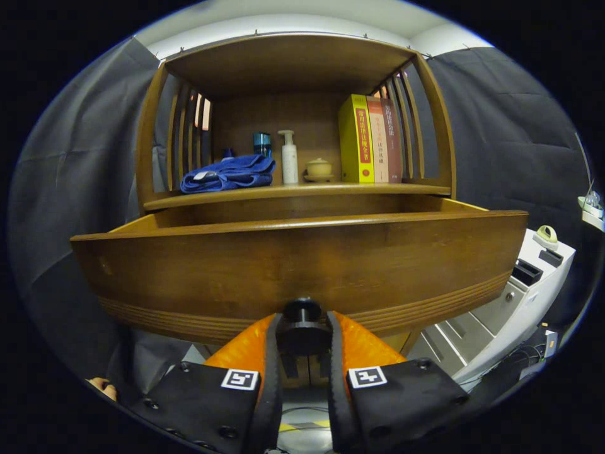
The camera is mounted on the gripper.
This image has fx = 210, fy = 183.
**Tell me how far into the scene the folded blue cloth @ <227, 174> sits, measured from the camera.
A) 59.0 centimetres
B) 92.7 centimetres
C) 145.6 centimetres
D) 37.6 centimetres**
D)

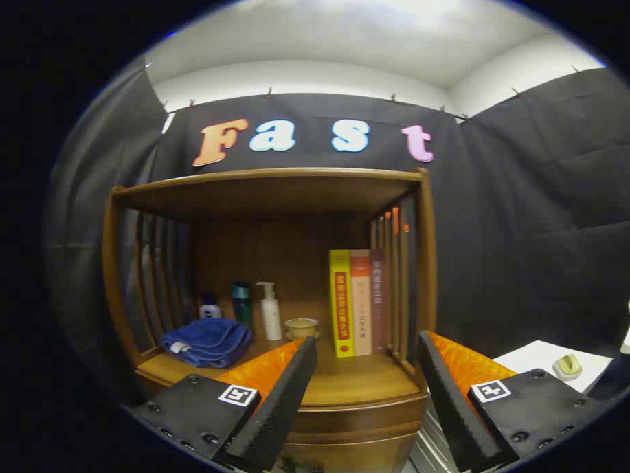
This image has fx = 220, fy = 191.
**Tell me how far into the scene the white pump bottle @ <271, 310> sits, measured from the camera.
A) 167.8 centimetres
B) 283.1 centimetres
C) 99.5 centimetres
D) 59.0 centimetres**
D)

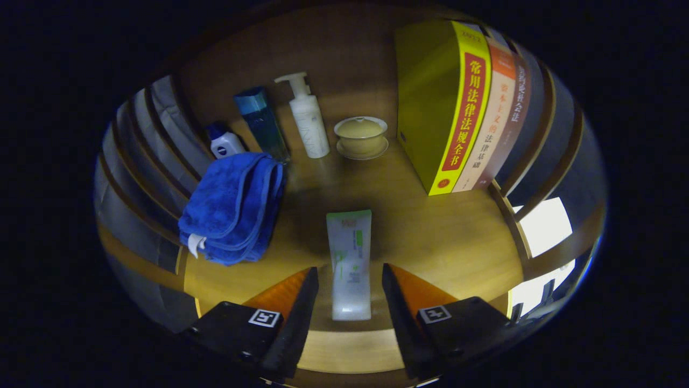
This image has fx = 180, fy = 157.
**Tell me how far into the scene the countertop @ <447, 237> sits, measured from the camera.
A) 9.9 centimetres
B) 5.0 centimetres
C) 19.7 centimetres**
C)

